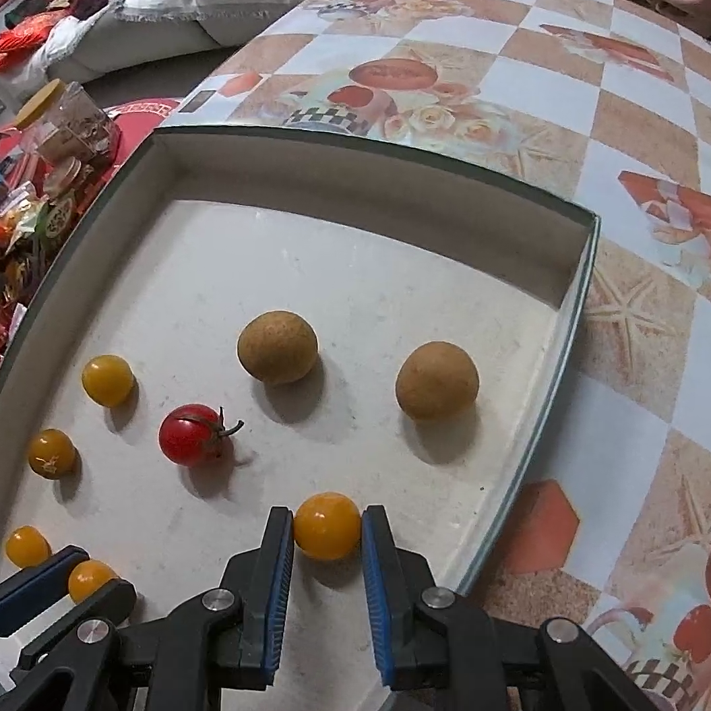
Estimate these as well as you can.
Prompt: Say which is nearer to the lens: the small red tomato located at (x=193, y=432) or the tray.
Response: Looks like the small red tomato.

Prompt: Check whether the kiwi located at (x=437, y=383) measures more than 1.2 cm from side to side.
Response: Yes.

